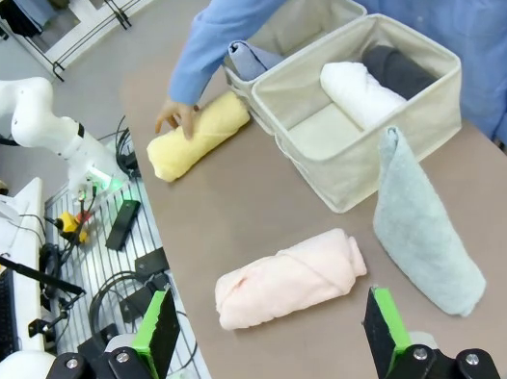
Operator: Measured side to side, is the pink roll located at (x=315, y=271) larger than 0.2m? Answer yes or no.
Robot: no
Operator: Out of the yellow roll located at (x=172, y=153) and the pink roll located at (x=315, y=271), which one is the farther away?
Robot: the yellow roll
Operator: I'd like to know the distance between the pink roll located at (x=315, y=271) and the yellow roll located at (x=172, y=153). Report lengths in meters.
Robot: roughly 0.386m
